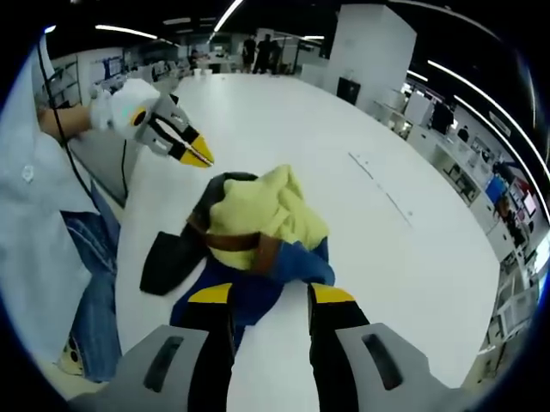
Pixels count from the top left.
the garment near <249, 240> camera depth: 18 cm
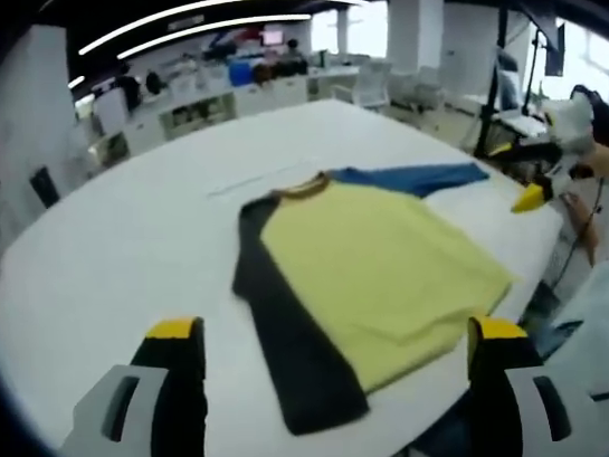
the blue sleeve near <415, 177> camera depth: 50 cm
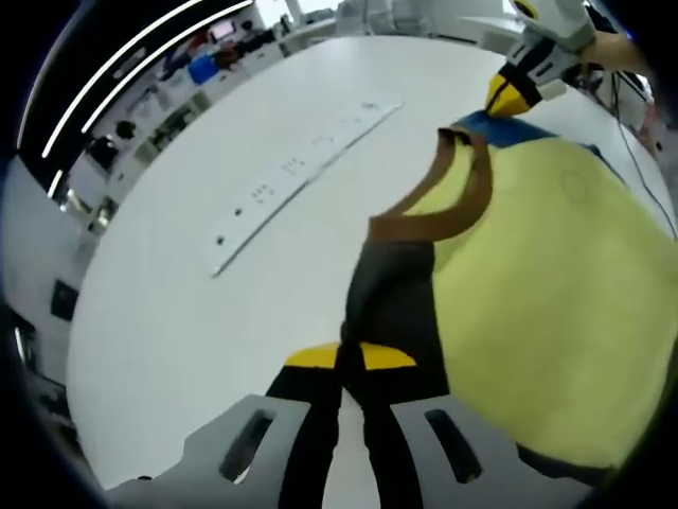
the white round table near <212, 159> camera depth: 28 cm
